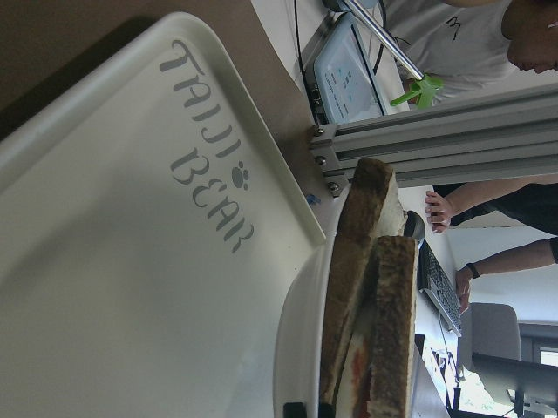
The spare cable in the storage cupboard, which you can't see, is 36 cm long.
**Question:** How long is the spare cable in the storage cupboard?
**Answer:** 36 cm

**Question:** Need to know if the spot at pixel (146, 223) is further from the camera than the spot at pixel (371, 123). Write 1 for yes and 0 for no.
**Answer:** 0

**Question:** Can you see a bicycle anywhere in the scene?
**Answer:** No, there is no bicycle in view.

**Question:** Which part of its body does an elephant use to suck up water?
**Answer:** An elephant uses its trunk to suck up water.

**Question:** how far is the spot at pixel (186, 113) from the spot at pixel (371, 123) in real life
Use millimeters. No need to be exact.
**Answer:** 176 mm

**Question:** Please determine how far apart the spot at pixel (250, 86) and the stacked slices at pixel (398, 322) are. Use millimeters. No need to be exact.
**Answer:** 218 mm

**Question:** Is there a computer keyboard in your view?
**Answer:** Yes, there is a dark keyboard on the right side of the view.

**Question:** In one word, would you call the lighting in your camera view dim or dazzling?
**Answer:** Dim

